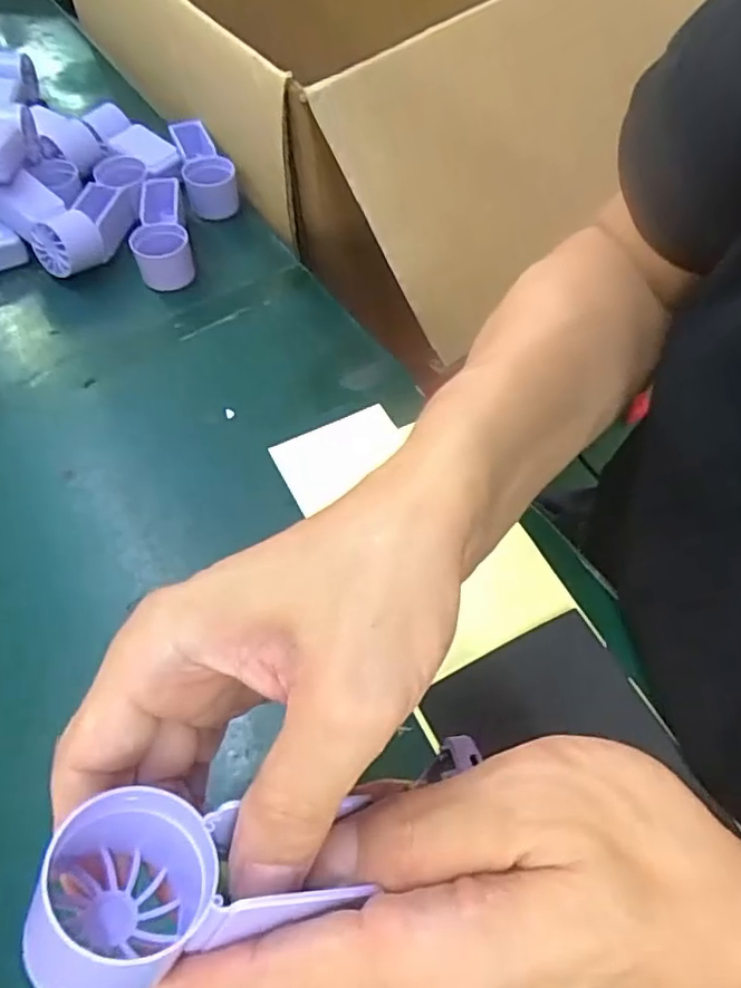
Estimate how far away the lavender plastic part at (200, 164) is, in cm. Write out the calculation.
Edge pixels: (193, 119), (221, 221)
True size ≈ 8.7 cm
Apparent size = √((221 − 193)² + (221 − 119)²) = 106 px
Focal length ≈ 660 px
Distance from the camera = focal length × true size / apparent size = 660 × 8.7 / 106 = 54.2 cm
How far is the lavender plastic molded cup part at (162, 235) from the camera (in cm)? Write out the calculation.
Edge pixels: (148, 179), (169, 292)
True size ≈ 8.7 cm
Apparent size = √((169 − 148)² + (292 − 179)²) = 115 px
Distance from the camera = focal length × true size / apparent size = 660 × 8.7 / 115 = 49.9 cm
